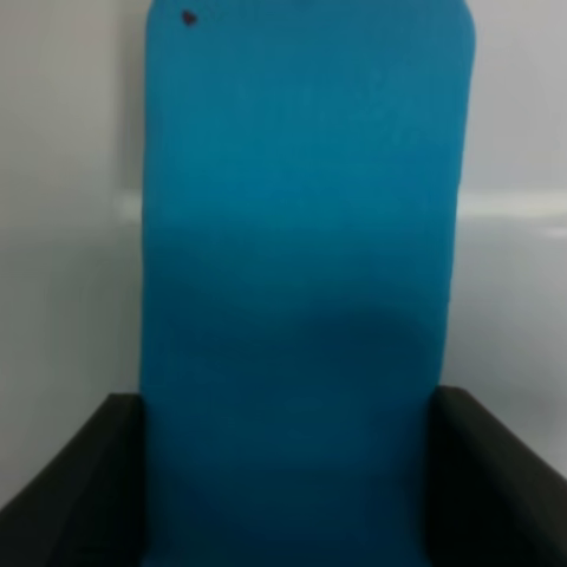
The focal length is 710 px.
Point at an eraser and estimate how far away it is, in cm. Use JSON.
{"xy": [301, 273], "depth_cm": 10.8}
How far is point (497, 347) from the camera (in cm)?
12.3
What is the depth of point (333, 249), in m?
0.108
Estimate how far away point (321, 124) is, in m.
0.106
